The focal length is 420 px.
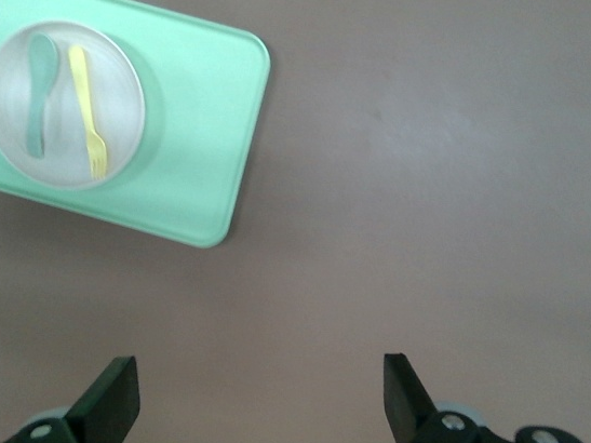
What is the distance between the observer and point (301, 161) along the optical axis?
0.518 metres

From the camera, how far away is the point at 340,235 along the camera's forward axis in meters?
0.533

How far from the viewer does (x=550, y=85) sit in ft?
1.610

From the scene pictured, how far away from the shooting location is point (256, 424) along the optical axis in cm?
58.7

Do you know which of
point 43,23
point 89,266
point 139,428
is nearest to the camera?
point 43,23

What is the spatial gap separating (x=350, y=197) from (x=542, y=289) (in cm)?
27.3

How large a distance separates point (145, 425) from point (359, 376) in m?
0.310

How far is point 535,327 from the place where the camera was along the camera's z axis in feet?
1.794

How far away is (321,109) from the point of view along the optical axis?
50.5cm

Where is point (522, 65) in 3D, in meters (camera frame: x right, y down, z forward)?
(0.267, -0.184, 0.488)

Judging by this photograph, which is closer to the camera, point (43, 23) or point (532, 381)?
point (43, 23)

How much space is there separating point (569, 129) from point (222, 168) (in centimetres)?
42.4

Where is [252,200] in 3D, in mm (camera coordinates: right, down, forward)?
(-55, -27, 529)

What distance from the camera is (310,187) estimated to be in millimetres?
523

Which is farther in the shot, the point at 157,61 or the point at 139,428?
the point at 139,428

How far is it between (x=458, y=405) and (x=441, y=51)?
1.506ft

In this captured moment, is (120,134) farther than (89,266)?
No

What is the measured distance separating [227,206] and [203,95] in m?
0.139

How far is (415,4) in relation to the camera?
47.9cm

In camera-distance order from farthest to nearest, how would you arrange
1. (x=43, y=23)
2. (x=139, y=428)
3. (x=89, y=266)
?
1. (x=139, y=428)
2. (x=89, y=266)
3. (x=43, y=23)

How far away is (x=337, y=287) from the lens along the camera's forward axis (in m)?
0.546

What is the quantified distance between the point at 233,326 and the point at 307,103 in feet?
1.002

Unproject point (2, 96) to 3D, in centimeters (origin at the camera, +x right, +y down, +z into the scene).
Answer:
(-35.4, -15.1, 49.1)
